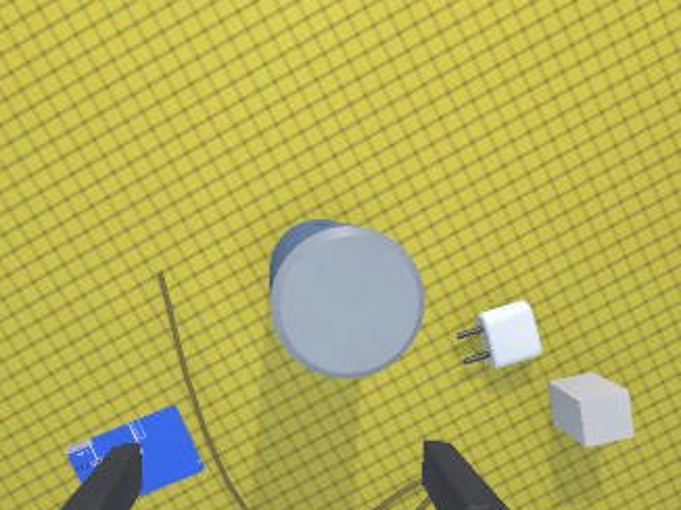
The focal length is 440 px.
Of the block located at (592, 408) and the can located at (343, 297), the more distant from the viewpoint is the block.
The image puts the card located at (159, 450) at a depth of 299 millimetres.
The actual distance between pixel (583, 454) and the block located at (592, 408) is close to 65 millimetres.
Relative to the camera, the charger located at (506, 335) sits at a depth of 315 millimetres.
